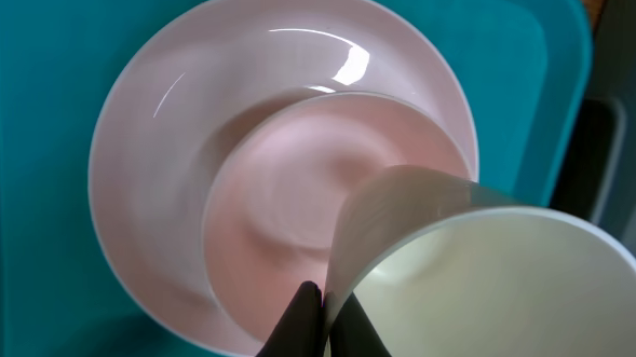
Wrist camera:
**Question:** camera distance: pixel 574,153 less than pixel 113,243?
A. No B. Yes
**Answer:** A.

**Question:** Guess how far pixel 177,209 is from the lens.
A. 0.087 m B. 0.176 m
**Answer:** B.

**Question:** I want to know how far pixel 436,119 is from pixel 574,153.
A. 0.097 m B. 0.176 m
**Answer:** A.

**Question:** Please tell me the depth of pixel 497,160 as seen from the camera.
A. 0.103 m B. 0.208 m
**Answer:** B.

